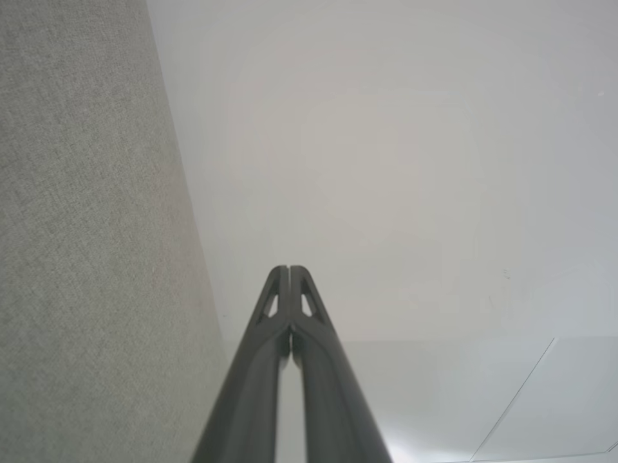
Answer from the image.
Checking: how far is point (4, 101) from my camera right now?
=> That's 0.136 m.
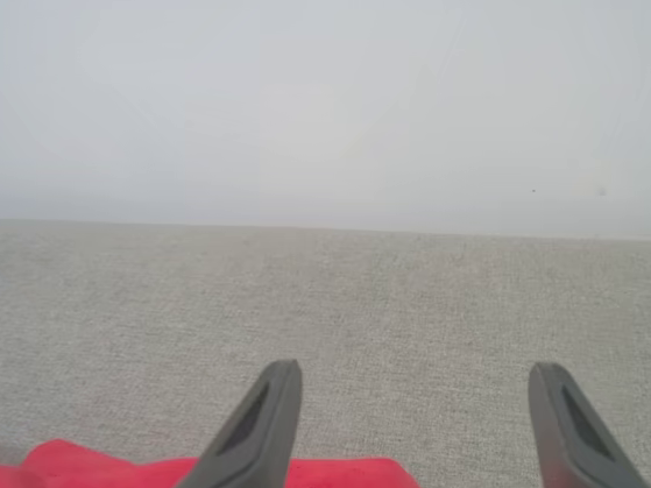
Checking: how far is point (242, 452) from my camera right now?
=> That's 0.083 m.
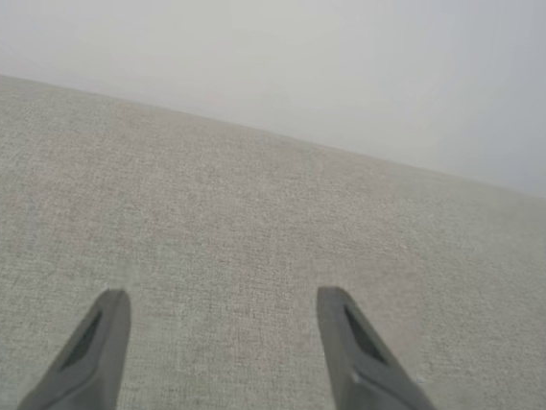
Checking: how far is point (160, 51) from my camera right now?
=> That's 0.583 m.
